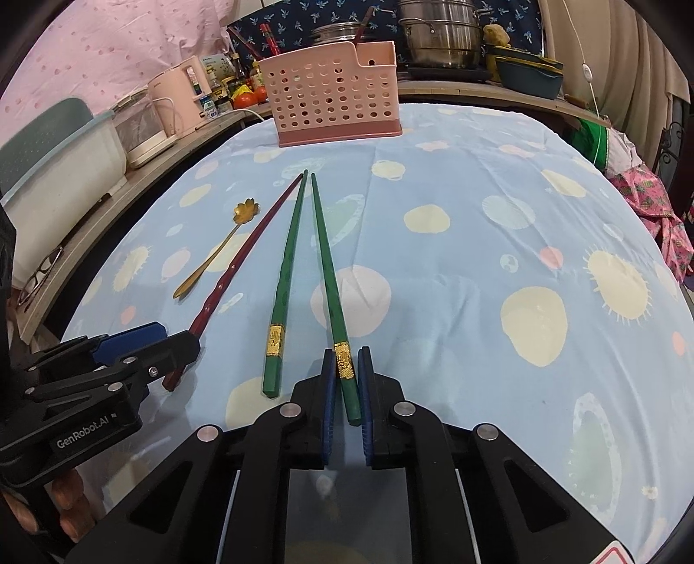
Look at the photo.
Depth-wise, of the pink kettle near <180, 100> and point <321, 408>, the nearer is point <321, 408>.
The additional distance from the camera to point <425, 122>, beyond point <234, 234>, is 4.9 inches.
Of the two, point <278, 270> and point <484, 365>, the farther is point <278, 270>.
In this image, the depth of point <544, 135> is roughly 11.7 inches.
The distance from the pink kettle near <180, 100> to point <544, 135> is 34.7 inches.
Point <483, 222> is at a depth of 6.8 inches.
